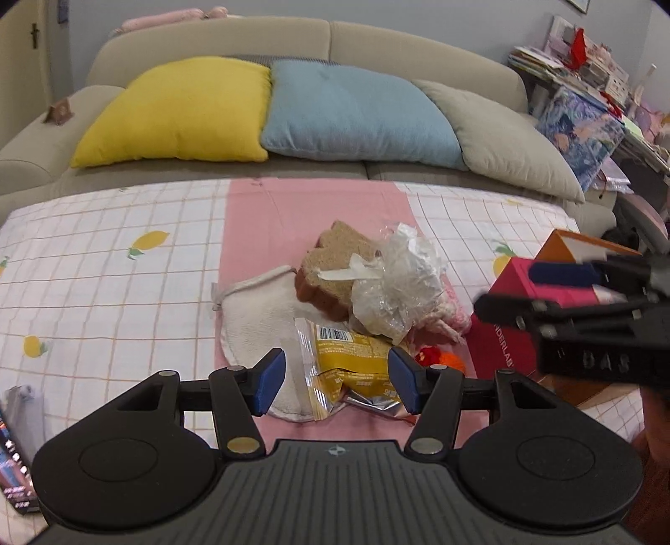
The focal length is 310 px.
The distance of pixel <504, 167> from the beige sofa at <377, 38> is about 819 mm.
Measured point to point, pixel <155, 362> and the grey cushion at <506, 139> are 792 mm apart.
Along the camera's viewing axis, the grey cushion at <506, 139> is 605 mm out.
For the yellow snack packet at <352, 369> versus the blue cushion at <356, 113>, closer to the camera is the yellow snack packet.
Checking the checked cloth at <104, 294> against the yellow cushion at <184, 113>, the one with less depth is the checked cloth.
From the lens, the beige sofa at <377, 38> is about 954 mm away.
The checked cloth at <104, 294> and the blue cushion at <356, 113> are 523 mm apart.
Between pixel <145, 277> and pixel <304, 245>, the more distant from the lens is pixel <304, 245>.
